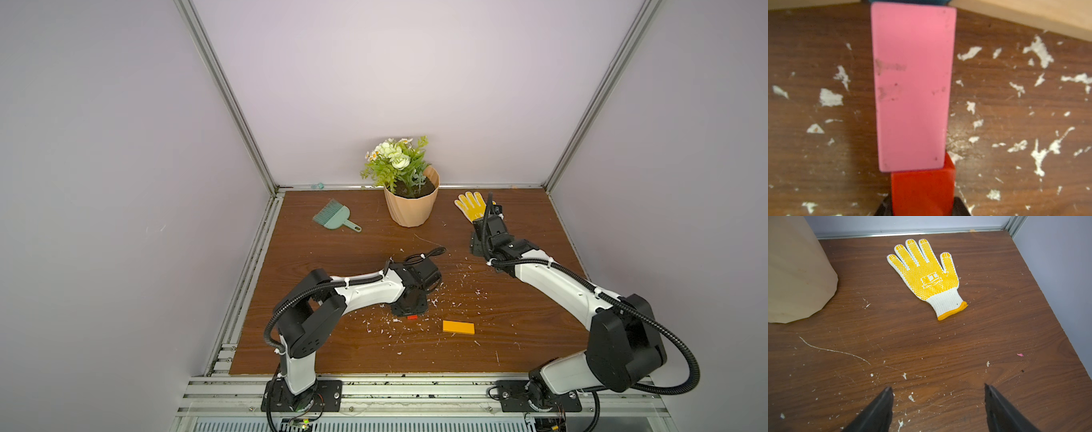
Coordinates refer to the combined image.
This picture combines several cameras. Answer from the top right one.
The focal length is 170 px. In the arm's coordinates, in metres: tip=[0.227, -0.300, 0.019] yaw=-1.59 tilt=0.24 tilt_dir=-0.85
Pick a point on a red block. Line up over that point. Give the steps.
Red block: at (921, 186)
Where the gripper would land: (919, 197)
Offset right in the image ≈ -0.001 m
Offset up in the image ≈ 0.021 m
Image right, in the arm's axes = (cos(yaw), sin(yaw)) = (cos(-1.59), sin(-1.59)) = (-0.019, -1.000)
Image up, in the arm's axes = (-sin(yaw), cos(yaw)) = (1.000, -0.019)
Move = offset right × image right + offset up × image up = -0.001 × (-0.019, -1.000) + 0.021 × (1.000, -0.019) = (0.021, 0.001) m
Goal = tip + move = (0.227, -0.300) + (0.021, 0.001) = (0.248, -0.299) m
Distance to move = √(0.021² + 0.001²) = 0.021 m
Lined up before the move (within 0.02 m)? 0.021 ≥ 0.02, so no
